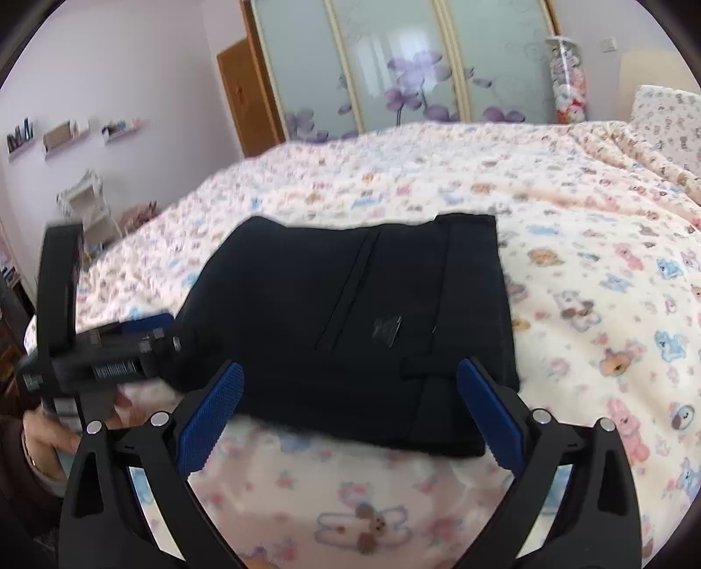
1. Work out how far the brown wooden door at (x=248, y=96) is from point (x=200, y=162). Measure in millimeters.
1005 millimeters
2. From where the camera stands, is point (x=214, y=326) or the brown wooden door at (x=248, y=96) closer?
point (x=214, y=326)
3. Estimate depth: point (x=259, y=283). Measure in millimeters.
242 millimeters
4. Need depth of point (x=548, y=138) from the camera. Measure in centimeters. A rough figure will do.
62 centimeters
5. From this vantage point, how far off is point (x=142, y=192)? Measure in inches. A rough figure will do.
76 inches
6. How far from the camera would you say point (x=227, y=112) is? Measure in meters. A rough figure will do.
2.74 meters
